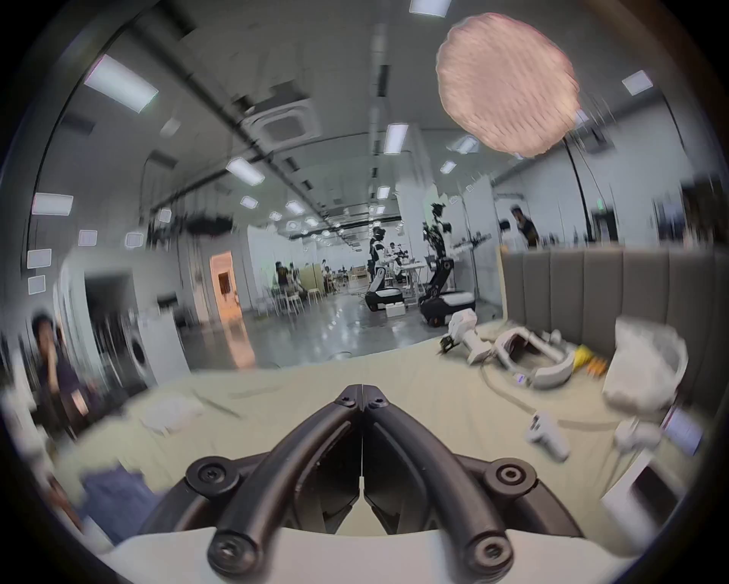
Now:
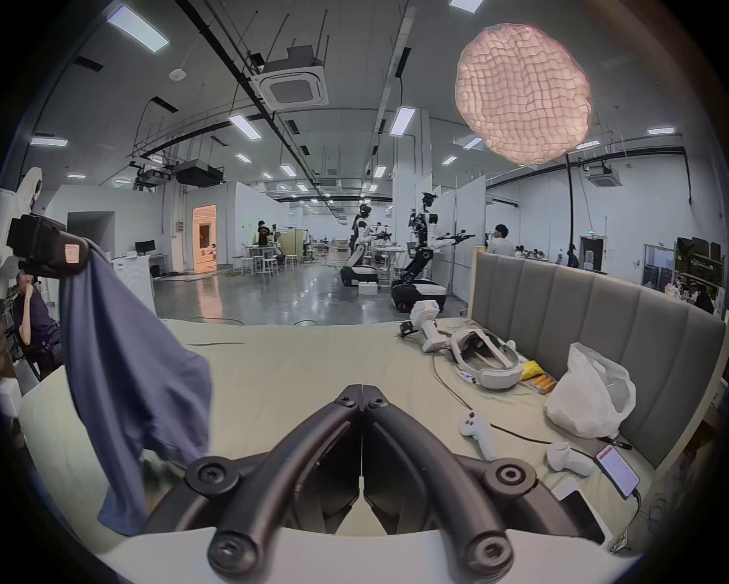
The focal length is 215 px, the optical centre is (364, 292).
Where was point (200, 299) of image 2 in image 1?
[231, 347]
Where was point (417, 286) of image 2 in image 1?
[444, 298]
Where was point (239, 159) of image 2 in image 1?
[246, 204]
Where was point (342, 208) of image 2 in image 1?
[354, 236]
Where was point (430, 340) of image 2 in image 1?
[475, 351]
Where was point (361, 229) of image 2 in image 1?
[380, 252]
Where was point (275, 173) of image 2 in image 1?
[283, 212]
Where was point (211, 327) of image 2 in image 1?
[246, 373]
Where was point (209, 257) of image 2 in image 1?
[232, 304]
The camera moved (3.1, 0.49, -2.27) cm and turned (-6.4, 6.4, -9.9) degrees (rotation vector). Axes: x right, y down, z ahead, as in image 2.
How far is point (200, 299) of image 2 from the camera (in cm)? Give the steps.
In image 1: (231, 347)
Lens distortion: too large to triangulate
Depth ≈ 302.9 cm
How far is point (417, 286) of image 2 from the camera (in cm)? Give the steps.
In image 1: (444, 298)
Lens distortion: small
With the camera's turn undone = (444, 298) rotated by (6.4, -6.4, 9.9) degrees = (418, 285)
Shift in x = 418 - 417 = 1 px, too small to triangulate
Depth ≈ 255.2 cm
